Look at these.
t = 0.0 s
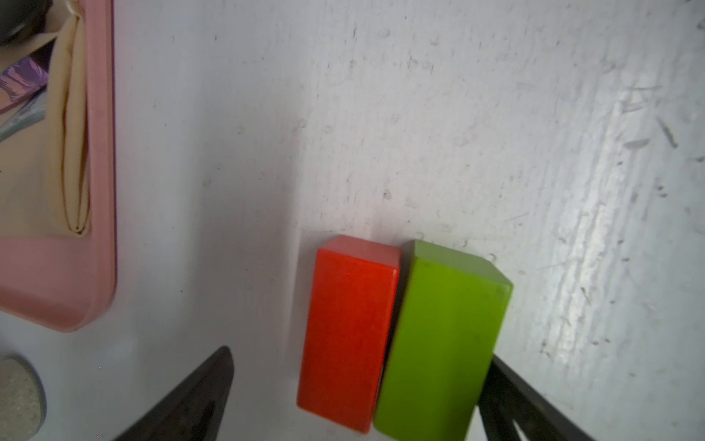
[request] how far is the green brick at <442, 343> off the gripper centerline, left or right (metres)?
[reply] right: 0.029 metres
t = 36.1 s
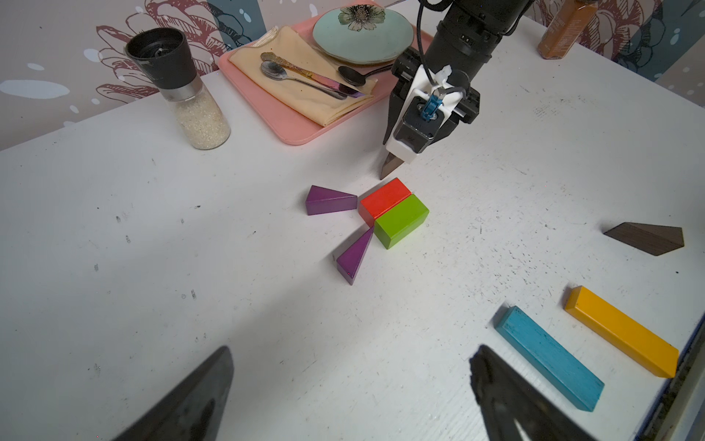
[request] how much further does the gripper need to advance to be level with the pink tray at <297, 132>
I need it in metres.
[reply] 0.339 metres
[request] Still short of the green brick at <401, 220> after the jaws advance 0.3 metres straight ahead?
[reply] no
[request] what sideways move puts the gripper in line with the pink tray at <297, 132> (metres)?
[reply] left: 0.083 metres
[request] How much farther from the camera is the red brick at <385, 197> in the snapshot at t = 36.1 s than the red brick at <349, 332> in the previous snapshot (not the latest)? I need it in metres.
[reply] 0.215 metres
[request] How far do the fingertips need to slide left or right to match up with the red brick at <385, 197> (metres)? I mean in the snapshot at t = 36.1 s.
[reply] right: 0.042 metres
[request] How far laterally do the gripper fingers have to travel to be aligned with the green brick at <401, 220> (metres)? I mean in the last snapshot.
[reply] right: 0.058 metres
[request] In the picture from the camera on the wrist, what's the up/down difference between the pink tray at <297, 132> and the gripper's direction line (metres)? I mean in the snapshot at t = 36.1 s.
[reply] up: 0.022 metres
